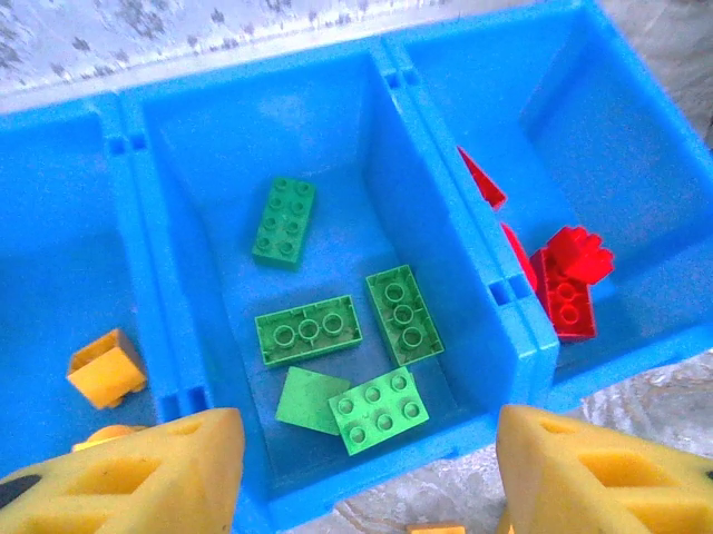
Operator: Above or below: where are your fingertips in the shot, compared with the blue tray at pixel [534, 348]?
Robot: below
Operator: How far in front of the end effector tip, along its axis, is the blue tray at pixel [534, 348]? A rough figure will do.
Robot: roughly 0.09m
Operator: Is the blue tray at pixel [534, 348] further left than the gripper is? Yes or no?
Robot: no
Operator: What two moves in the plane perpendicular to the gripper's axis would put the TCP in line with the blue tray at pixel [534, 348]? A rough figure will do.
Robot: 0.08m to the right and 0.05m down
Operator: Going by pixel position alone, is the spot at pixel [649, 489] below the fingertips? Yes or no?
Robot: yes
